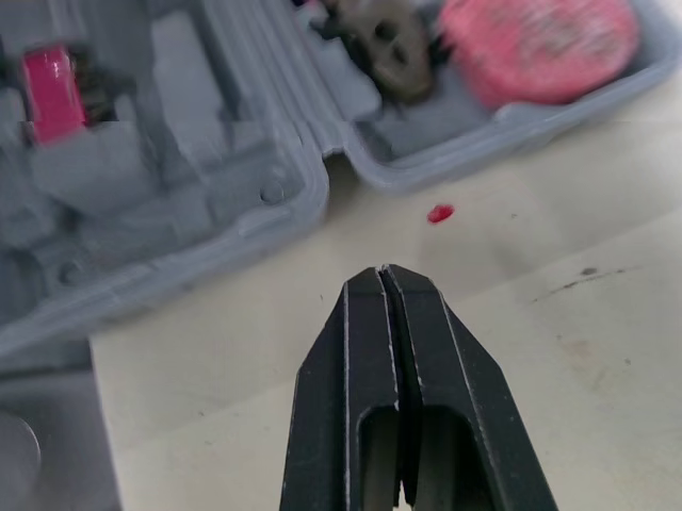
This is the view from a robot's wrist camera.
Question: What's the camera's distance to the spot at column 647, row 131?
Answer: Roughly 140 mm from the viewpoint.

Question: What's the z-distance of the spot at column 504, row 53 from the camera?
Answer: 139 mm from the camera.

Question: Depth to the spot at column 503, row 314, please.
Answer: Estimated at 127 mm.

